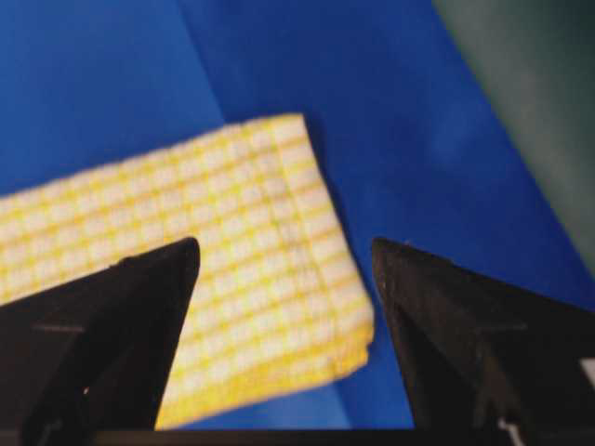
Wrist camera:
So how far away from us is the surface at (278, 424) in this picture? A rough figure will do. 29 cm
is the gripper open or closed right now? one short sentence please the gripper is open.
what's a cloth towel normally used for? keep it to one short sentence it's normally used for drying or wiping things.
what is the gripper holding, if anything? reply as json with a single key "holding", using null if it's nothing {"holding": null}
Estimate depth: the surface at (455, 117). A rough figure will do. 34 cm
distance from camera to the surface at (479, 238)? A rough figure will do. 32 cm
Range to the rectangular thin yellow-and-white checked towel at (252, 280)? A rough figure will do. 30 cm
